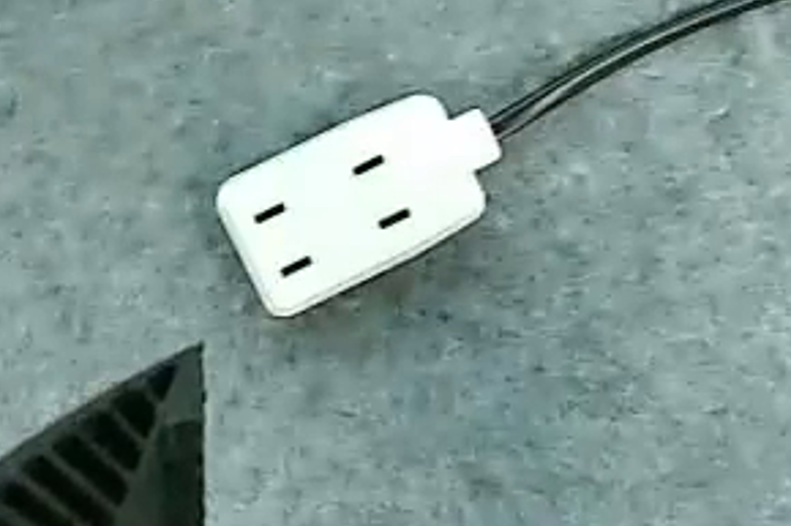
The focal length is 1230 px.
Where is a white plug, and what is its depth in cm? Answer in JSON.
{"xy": [320, 219], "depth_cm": 24.5}
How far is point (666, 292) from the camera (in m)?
0.257
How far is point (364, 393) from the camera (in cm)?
26.5
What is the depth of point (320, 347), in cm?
26.6
